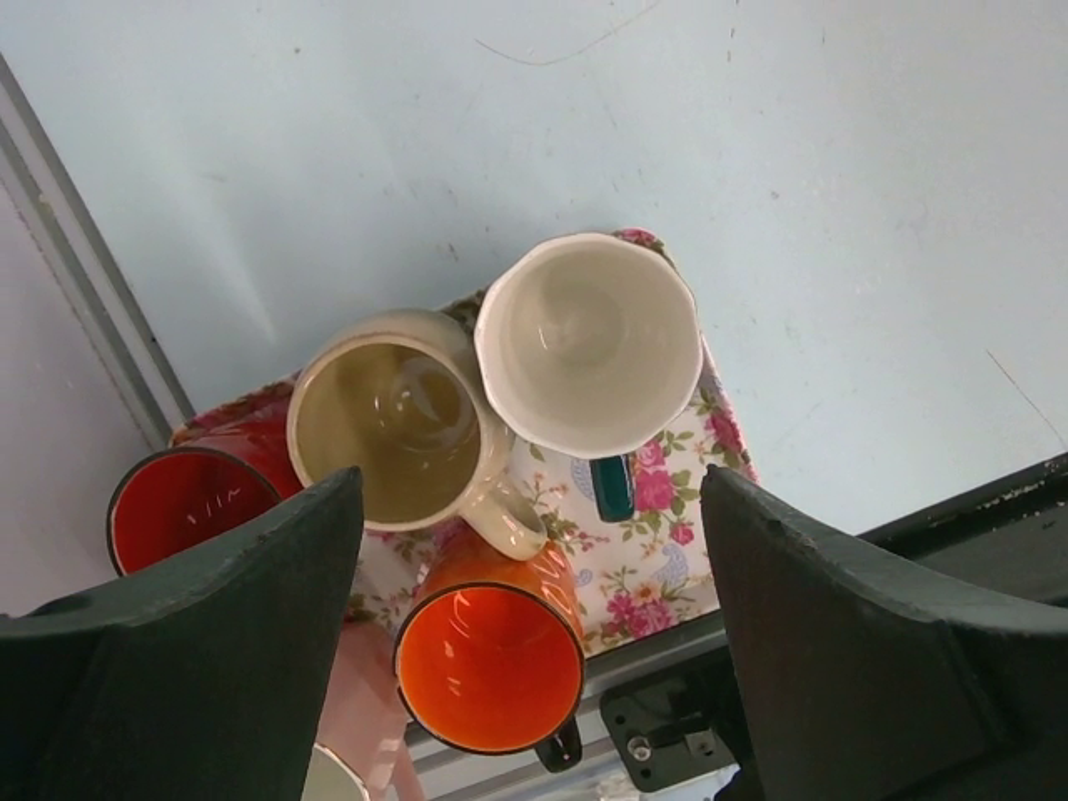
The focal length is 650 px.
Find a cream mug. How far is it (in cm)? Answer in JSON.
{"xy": [588, 342], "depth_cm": 33.5}
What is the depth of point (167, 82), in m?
0.336
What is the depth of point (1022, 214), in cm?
33.3
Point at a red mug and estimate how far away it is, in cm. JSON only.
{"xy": [184, 509], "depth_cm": 32.5}
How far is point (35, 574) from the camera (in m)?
0.317
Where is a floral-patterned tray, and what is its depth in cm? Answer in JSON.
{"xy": [659, 568], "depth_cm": 37.4}
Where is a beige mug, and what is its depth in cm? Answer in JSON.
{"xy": [392, 418], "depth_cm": 35.3}
